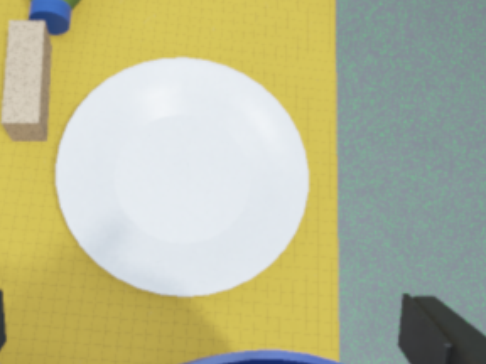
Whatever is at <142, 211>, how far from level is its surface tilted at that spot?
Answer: 0 degrees.
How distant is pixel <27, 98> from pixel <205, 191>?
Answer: 13.7 cm.
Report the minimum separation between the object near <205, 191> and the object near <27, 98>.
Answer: 1.5 cm.
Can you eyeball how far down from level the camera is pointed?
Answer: 69 degrees.
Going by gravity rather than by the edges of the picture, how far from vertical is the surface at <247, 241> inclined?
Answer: 62 degrees.
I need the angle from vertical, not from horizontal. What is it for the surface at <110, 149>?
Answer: 66 degrees.
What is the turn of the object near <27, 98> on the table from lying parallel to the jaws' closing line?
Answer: 87 degrees.
